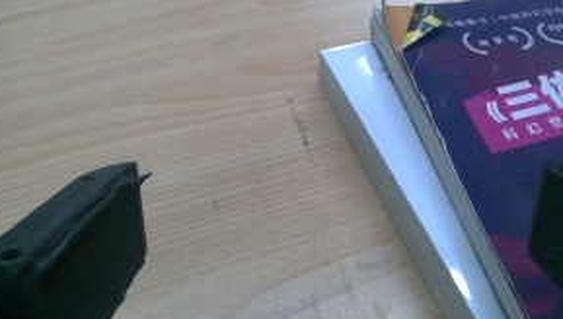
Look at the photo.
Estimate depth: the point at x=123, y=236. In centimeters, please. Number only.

7.9

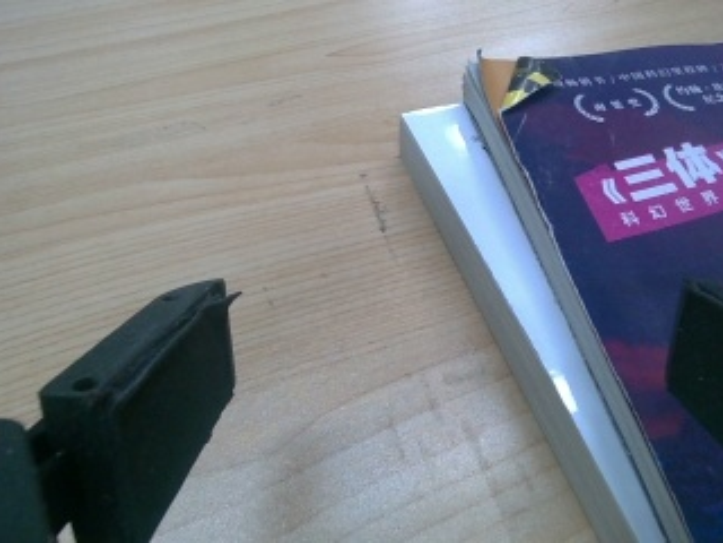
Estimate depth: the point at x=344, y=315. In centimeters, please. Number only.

15.1

